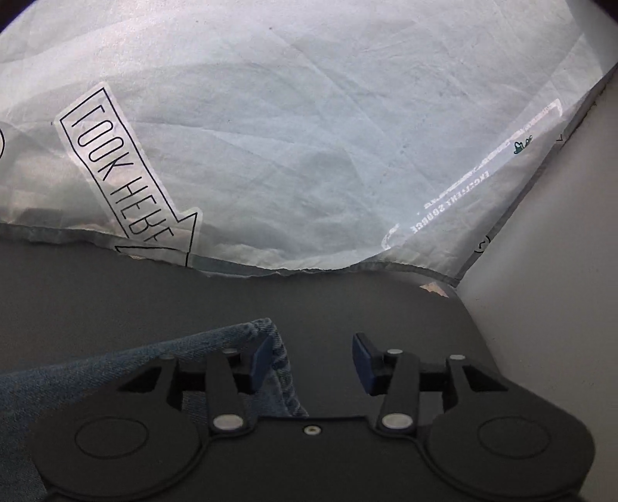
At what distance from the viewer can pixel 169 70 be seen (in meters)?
0.117

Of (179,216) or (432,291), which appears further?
(432,291)

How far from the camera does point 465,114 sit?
0.583ft

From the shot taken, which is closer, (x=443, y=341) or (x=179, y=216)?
(x=179, y=216)

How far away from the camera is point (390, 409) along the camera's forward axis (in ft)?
0.197

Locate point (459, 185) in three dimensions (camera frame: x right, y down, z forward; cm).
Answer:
(12.8, -7.2, 22.8)

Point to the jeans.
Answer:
(130,362)

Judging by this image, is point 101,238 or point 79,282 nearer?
point 79,282

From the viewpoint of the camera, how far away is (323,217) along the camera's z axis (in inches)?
8.67

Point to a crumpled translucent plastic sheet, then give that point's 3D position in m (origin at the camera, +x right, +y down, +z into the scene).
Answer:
[309,135], at (-0.005, -0.085, 0.173)

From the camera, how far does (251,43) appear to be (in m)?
0.119

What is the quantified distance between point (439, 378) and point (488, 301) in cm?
31.6

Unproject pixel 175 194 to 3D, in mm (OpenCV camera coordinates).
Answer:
(-94, -48, 172)

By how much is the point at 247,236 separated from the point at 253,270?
0.087 feet

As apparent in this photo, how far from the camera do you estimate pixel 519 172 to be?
0.849 feet

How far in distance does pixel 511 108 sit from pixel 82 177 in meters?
0.329

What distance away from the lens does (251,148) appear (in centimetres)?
17.0

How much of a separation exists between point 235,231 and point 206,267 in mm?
33

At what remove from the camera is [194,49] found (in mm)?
112
